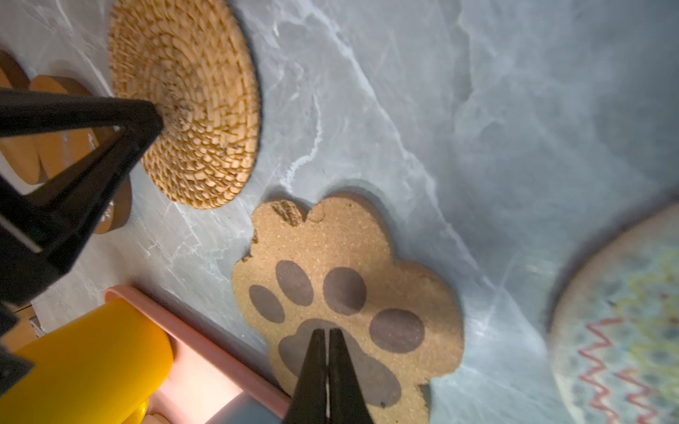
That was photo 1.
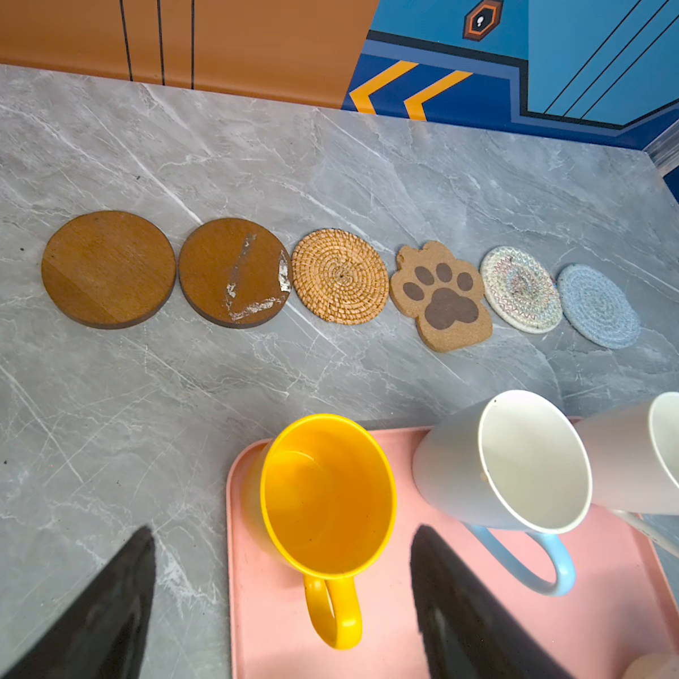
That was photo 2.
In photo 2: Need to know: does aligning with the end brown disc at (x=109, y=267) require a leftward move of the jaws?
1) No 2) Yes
2
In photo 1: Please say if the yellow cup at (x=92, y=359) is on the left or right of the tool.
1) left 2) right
1
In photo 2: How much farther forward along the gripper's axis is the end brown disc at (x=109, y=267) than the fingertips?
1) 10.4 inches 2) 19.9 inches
1
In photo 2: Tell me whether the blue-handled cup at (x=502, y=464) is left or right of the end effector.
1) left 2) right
2
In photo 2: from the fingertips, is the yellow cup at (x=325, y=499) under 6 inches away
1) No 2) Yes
1
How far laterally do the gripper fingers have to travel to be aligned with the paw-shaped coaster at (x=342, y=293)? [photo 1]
0.2 inches to the right
